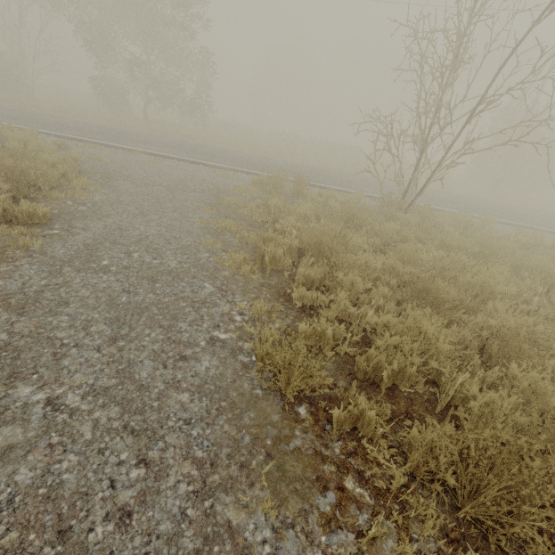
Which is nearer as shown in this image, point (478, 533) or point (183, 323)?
point (478, 533)

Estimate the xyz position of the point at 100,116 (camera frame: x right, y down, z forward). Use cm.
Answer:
(-1257, -1143, 2009)

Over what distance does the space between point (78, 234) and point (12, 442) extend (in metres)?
3.73

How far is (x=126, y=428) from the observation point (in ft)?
7.09

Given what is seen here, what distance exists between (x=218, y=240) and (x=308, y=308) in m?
2.56

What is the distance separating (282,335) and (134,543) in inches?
85.4

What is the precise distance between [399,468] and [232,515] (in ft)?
4.36

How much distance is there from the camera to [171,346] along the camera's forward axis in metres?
2.96

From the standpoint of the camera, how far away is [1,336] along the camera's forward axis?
2697 millimetres

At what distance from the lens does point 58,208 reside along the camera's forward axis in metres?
5.62

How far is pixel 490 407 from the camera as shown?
2511 millimetres

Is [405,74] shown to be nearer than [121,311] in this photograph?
No

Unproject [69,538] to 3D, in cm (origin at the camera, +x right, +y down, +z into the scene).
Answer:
(-115, 145, 159)

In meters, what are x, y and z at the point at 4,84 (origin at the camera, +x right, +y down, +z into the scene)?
(-21.46, -15.17, 22.19)

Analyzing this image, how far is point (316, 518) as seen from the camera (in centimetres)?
188

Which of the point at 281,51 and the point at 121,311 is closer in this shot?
the point at 121,311

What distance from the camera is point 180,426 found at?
2.25 metres

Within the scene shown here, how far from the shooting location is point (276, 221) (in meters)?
7.11

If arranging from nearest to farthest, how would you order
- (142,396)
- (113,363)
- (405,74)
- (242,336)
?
(142,396), (113,363), (242,336), (405,74)

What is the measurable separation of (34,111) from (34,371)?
20825 mm

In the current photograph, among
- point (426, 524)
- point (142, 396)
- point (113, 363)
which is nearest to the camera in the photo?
point (426, 524)
